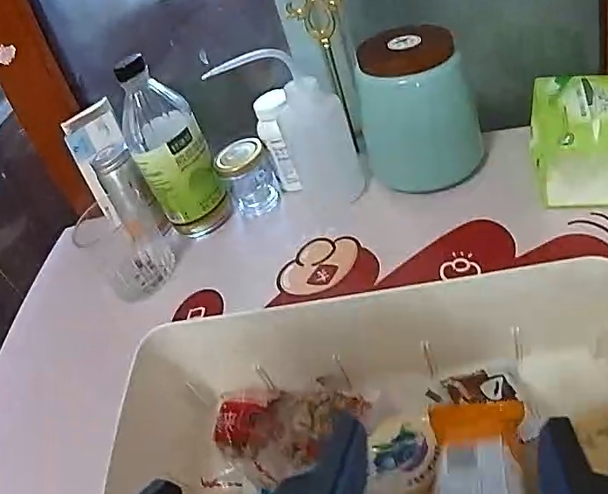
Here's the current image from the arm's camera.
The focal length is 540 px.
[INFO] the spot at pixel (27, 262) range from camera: 154 centimetres
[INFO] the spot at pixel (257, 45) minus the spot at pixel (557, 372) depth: 22 centimetres
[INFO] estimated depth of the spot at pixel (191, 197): 54 centimetres
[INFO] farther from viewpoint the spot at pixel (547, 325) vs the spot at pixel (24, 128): the spot at pixel (24, 128)
